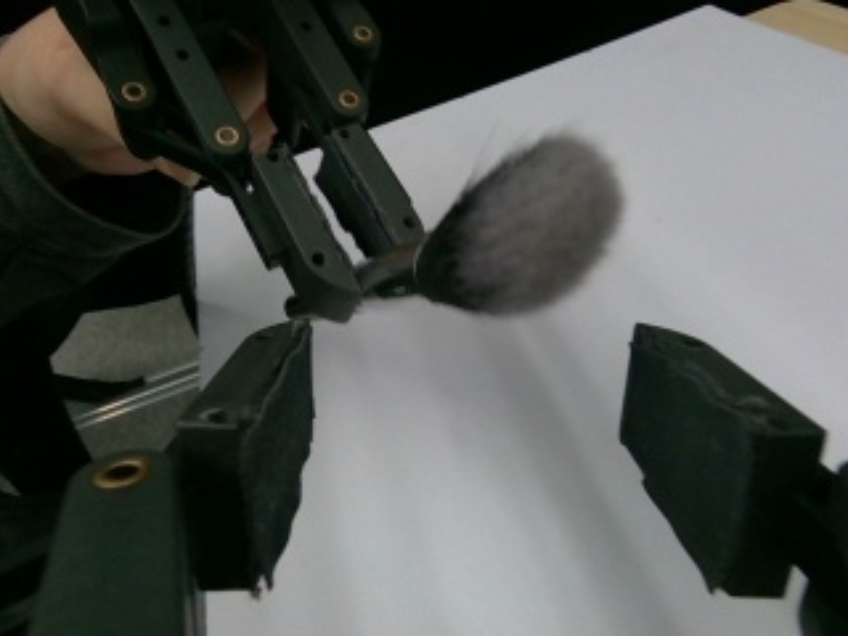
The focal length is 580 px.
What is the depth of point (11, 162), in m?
0.205
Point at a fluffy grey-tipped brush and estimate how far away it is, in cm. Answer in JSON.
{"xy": [512, 247], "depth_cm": 8.0}
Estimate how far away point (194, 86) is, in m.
0.134
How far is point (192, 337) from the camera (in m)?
1.410
